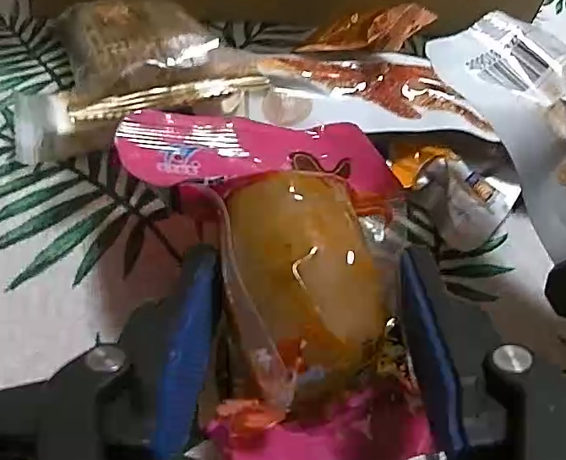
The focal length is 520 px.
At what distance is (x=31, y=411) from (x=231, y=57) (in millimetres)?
137

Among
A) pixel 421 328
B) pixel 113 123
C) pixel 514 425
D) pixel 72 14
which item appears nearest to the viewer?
pixel 514 425

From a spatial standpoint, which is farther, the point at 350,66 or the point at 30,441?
the point at 350,66

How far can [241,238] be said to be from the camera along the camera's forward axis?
115 mm

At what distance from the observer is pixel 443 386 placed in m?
0.08

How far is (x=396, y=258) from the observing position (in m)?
0.12

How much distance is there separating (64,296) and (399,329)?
97 mm

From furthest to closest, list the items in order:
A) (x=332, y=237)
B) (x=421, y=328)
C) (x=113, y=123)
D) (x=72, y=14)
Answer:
1. (x=72, y=14)
2. (x=113, y=123)
3. (x=332, y=237)
4. (x=421, y=328)

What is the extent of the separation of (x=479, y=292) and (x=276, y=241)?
10.3 cm

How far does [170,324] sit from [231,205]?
39 millimetres

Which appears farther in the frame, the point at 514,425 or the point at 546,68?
the point at 546,68

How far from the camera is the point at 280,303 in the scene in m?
0.11

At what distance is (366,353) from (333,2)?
224mm

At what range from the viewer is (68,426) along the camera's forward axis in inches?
2.56

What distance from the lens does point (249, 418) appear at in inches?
4.08

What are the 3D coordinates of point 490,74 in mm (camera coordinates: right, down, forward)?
(55, -39, 124)

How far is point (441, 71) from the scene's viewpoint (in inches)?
4.76

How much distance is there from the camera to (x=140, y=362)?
0.267 feet

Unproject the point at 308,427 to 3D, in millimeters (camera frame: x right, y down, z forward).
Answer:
(5, 42, 104)

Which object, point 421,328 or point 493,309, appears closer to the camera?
point 421,328

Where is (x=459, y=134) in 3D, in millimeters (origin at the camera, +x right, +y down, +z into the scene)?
(69, -36, 193)

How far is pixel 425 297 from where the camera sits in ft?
0.31

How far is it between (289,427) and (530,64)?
113 mm
